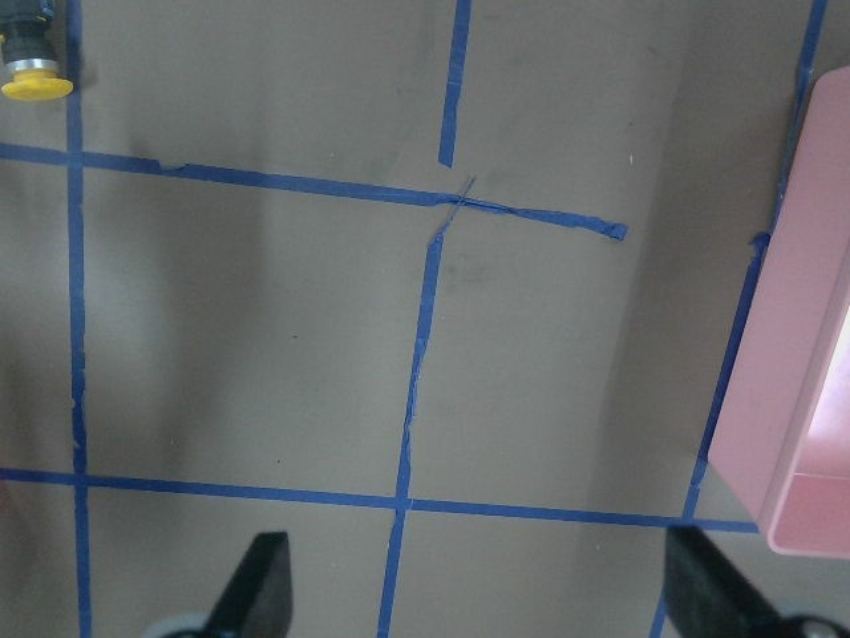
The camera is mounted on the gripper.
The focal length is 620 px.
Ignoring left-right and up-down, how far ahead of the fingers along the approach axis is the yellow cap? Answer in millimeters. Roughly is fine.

approx. 217 mm

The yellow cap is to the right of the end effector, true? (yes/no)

no

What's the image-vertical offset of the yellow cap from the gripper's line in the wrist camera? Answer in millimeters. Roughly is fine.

up by 174 mm

